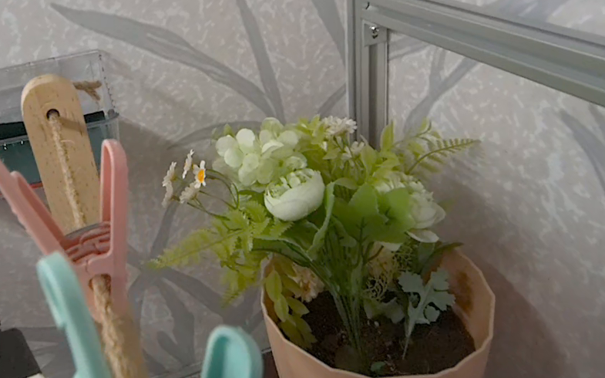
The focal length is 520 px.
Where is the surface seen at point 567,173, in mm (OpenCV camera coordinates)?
(196, -14, 468)

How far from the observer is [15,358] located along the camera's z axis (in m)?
0.186

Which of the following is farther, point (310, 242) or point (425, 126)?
point (425, 126)

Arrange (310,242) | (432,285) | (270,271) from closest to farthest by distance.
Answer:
(310,242), (270,271), (432,285)

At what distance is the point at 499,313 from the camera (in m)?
0.591

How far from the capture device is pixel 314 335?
1.801 feet

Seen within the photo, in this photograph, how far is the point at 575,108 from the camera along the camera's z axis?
1.460 ft

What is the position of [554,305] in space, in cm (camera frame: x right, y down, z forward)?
(20.4, 8.8, 52.3)

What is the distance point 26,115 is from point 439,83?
17.20 inches

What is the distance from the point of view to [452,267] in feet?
1.821

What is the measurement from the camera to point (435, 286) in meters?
0.525

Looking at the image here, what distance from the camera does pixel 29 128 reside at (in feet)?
0.711

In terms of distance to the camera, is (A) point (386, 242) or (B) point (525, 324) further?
(B) point (525, 324)

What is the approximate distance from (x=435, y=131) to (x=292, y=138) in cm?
19.4

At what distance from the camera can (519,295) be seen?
1.826ft

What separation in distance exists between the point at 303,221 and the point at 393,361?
18.1 cm

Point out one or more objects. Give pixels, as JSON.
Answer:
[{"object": "string", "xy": [127, 349]}]

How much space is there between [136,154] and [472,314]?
363 mm
